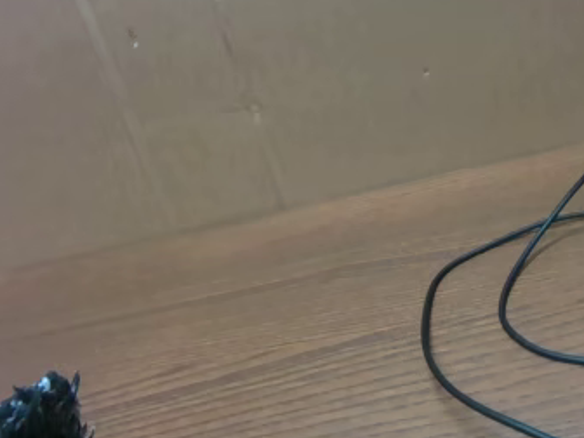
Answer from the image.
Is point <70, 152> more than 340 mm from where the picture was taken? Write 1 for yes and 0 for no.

1

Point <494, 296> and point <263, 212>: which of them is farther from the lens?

point <263, 212>

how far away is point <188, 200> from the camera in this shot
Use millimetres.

694

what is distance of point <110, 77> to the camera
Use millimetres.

646

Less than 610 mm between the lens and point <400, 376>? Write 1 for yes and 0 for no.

1

